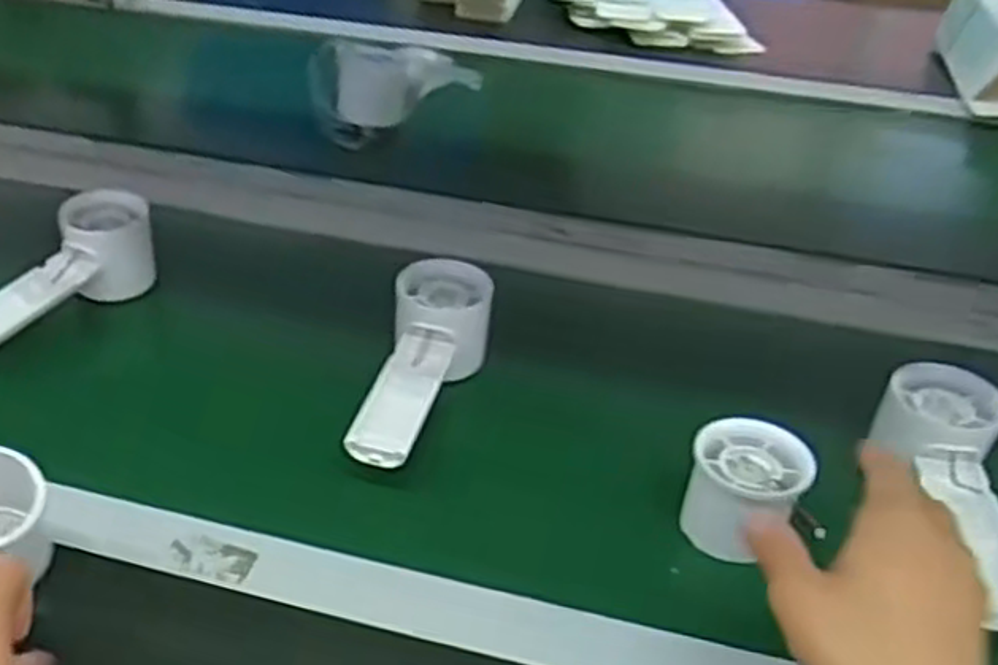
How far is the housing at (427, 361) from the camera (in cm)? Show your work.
Endpoints: (459, 260), (390, 470)
Actual span ≈ 12.8 cm
Apparent span = √((459 - 390)² + (470 - 260)²) = 221 px
Focal length ≈ 1030 px
Distance = focal length × actual span / apparent span = 1030 × 12.8 / 221 = 59.7 cm
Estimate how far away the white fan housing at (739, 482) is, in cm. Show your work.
Endpoints: (745, 417), (745, 564)
Actual span ≈ 7.6 cm
Apparent span = 564 - 417 = 147 px
Distance = focal length × actual span / apparent span = 1030 × 7.6 / 147 = 53.3 cm
